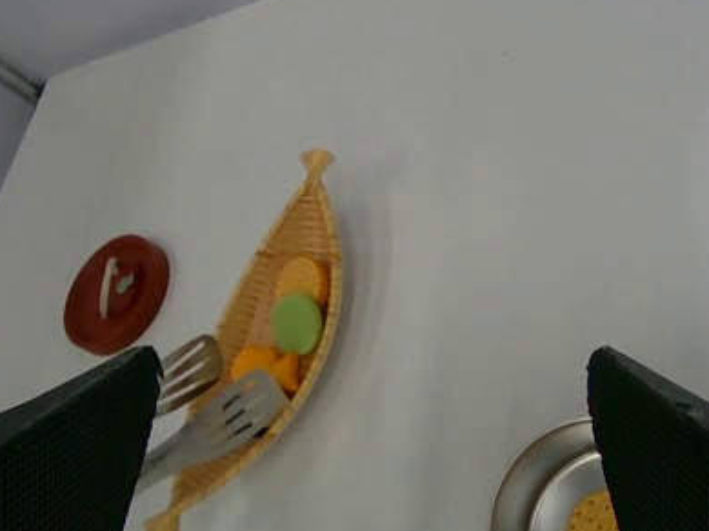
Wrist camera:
As the crow flies, the orange tray located at <257, 302> to the spot at pixel <102, 402> is 17 inches.
The orange tray located at <257, 302> sits 22 inches from the camera.
For the spot at pixel <168, 110> versus the biscuit located at <300, 279>, the deeper object is the spot at pixel <168, 110>.
The range from the camera to the spot at pixel <102, 402> is 5 inches.
The spot at pixel <488, 130> lies at roughly 21 inches from the camera.
The actual distance between the biscuit located at <300, 279> and the spot at pixel <488, 130> is close to 7 inches.
The distance of the spot at pixel <44, 406> from the spot at pixel <624, 30> is about 20 inches.
The photo places the spot at pixel <44, 406> at a depth of 4 inches.
